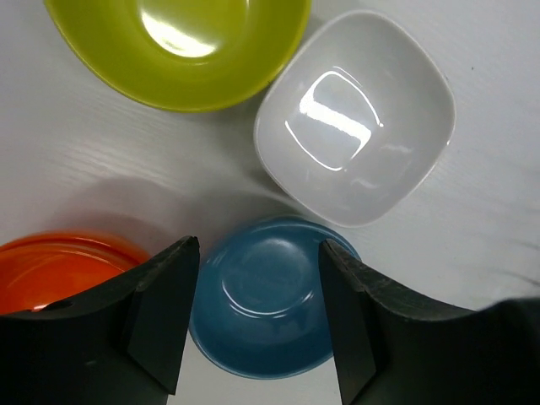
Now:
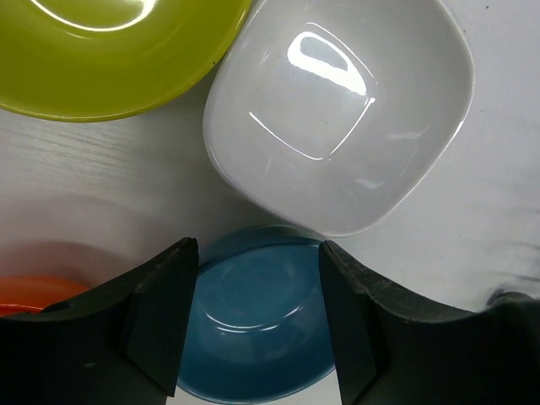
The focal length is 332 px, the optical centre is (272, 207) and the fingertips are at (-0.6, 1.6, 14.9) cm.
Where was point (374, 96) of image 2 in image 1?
[380, 124]
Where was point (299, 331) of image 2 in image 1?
[308, 318]
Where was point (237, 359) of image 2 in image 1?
[250, 339]
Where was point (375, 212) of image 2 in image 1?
[375, 210]
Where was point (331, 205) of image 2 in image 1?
[341, 204]
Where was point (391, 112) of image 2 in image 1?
[391, 137]
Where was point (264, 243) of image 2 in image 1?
[279, 234]
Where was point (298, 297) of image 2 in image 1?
[309, 285]
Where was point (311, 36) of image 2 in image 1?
[336, 74]
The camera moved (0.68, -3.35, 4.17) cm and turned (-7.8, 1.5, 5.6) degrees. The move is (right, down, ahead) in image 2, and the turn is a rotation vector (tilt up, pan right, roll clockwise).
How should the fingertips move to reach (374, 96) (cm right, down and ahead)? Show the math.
In image 1: (380, 124)
Lens distortion: small
Corrected for the turn = (380, 124) rotated by (7.8, -1.5, -5.6) degrees = (364, 65)
Shift in y = 65 − 96 = -31 px
Pixels from centre = 65 − 207 = -142 px
Depth = (focal length × move down − pixels from centre × move ahead) ÷ shift = (332 × (-3.35) − (-142) × 4.17) ÷ (-31) = (-1112.2 − (-592.14)) ÷ (-31) = -520.06 ÷ (-31) = 16.8 cm
Right of the camera = (x − centre x) × depth ÷ focal length = (374 − 272) × 16.8 ÷ 332 = 5.2 cm
Down from the camera = (y − centre y) × depth ÷ focal length = (96 − 207) × 16.8 ÷ 332 = -5.6 cm
From the fingertips = (right, down, depth) − fingertips = (5.2, -5.6, 16.8) − (-0.6, 1.6, 14.9) = (5.8, -7.2, 1.9) cm
Between the fingers? no
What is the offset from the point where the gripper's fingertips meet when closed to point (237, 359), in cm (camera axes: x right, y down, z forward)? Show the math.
In image 1: (250, 339)
Lens distortion: small
Corrected for the turn = (250, 339) rotated by (7.8, -1.5, -5.6) degrees = (253, 291)
Shift in y = 291 − 359 = -68 px
Pixels from centre = 291 − 207 = 84 px
Depth = (focal length × move down − pixels from centre × move ahead) ÷ shift = (332 × (-3.35) − 84 × 4.17) ÷ (-68) = (-1112.2 − 350.28) ÷ (-68) = -1462.48 ÷ (-68) = 21.5 cm
Right of the camera = (x − centre x) × depth ÷ focal length = (237 − 272) × 21.5 ÷ 332 = -2.3 cm
Down from the camera = (y − centre y) × depth ÷ focal length = (359 − 207) × 21.5 ÷ 332 = 9.8 cm
From the fingertips = (right, down, depth) − fingertips = (-2.3, 9.8, 21.5) − (-0.6, 1.6, 14.9) = (-1.7, 8.2, 6.6) cm
Between the fingers? no
